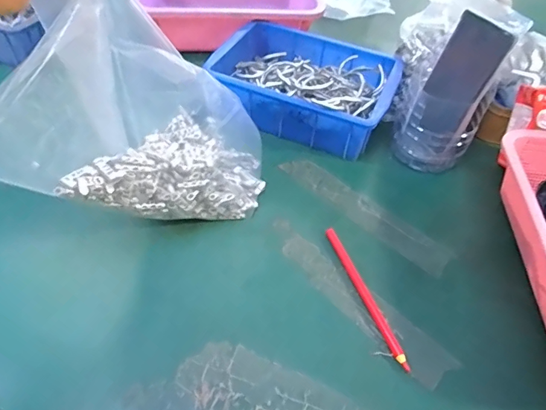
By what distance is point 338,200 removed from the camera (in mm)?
520

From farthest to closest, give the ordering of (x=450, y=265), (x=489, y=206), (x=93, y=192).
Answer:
(x=489, y=206), (x=450, y=265), (x=93, y=192)

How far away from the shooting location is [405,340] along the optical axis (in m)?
0.407

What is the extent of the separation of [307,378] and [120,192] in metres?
0.235

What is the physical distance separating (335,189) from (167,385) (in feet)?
0.968

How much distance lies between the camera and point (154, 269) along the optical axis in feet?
1.490

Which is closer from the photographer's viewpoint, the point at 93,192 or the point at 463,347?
the point at 93,192

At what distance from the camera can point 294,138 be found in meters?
0.582

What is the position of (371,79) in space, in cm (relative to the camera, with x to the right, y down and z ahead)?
(14.5, -18.3, 62.0)

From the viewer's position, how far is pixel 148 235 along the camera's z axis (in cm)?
47.2

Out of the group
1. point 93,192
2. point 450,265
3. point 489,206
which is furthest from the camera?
point 489,206

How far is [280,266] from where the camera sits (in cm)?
45.3

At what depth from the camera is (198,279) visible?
44.6 cm

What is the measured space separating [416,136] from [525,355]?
11.03 inches

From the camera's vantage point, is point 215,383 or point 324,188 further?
point 324,188

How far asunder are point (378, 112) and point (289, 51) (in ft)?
0.691

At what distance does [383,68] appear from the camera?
616 millimetres

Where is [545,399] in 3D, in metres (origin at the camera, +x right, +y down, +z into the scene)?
(0.243, 0.173, 0.377)

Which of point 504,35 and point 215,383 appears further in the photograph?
point 504,35

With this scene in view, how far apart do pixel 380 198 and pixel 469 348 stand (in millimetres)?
198

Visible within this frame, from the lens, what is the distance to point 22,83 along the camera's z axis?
0.279 metres

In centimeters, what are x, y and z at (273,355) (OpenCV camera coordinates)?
(0.1, 13.7, 38.8)

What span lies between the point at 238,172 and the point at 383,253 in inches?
7.58
